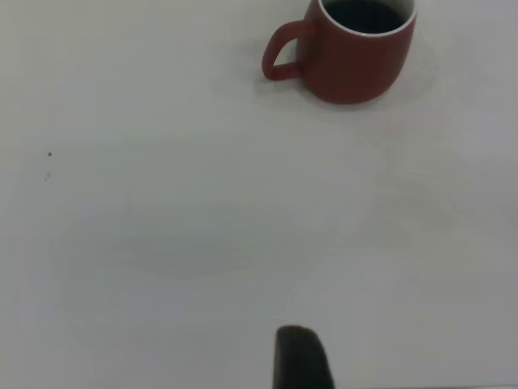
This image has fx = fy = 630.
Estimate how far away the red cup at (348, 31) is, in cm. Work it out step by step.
True size ~ 8.8 cm
Endpoints: (305, 16), (407, 53)
Size in pixels = sqrt((407 - 305)**2 + (53 - 16)**2) = 109 px
Distance from the camera = focal length * true size / size in pixels = 630 * 8.8 / 109 = 50.9 cm
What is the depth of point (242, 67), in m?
0.59
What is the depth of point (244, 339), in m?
0.47
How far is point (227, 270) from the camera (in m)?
0.50
